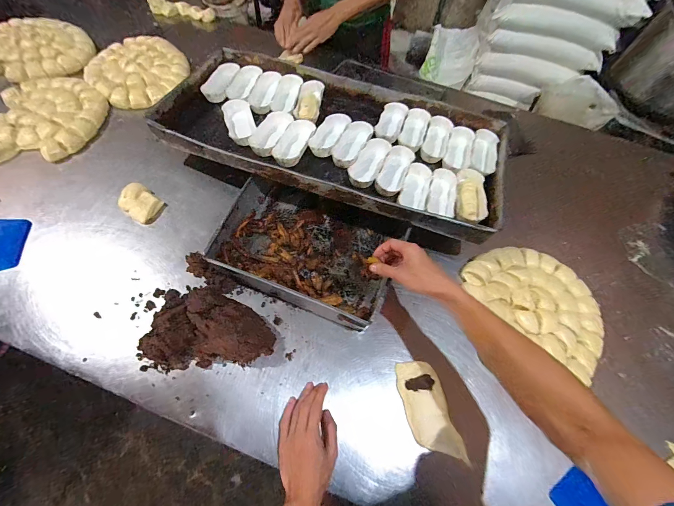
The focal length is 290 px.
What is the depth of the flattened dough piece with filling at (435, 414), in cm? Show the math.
Opposite edges: (396, 363), (469, 465)
Physical size ≈ 22.5 cm
Size in pixels = √((469 - 396)² + (465 - 363)²) = 125 px
Depth = focal length · physical size / size in pixels = 290 · 22.5 / 125 = 52.2 cm
